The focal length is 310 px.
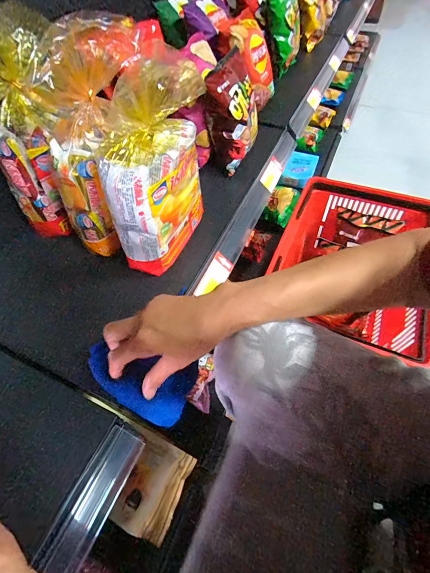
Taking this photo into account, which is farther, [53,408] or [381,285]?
[53,408]

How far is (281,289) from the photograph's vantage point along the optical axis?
1.119 feet

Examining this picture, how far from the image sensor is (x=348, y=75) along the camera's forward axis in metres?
1.44

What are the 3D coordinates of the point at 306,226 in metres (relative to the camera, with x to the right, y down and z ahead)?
(0.276, -0.183, 0.949)

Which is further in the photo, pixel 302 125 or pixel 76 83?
pixel 302 125

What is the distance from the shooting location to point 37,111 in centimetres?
42.5

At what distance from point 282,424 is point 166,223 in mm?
285

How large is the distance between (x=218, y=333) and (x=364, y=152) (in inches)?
59.34

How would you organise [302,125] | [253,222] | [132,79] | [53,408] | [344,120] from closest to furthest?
[132,79] < [53,408] < [253,222] < [302,125] < [344,120]

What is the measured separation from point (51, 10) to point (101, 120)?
8.84 inches

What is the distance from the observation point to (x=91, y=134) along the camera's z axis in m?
0.40

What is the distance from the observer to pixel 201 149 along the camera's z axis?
61.8 centimetres

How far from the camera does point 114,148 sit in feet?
1.17

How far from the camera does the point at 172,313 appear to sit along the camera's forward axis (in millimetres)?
346

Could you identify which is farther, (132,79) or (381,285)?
(381,285)

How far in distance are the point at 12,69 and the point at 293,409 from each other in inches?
21.20

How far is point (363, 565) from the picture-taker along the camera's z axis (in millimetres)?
391

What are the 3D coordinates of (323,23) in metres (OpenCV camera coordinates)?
(0.334, -0.815, 0.937)

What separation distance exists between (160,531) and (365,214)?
2.750 ft

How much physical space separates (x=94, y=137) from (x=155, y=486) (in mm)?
570

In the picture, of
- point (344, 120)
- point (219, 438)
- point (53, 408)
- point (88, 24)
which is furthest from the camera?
point (344, 120)

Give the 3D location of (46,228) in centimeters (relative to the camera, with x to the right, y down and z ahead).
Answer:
(-28.1, -9.7, 51.0)

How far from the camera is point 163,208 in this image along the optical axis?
1.338ft
